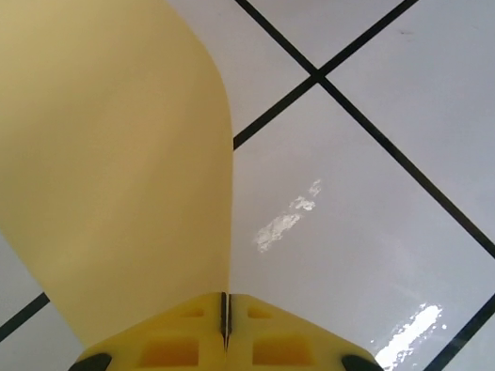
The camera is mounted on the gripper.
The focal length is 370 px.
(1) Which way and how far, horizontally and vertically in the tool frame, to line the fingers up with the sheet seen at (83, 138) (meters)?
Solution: Left: 0.053 m, up: 0.024 m.
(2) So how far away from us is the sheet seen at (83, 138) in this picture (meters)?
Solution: 0.138 m.
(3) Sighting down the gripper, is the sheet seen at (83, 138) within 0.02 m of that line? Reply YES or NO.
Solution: NO.
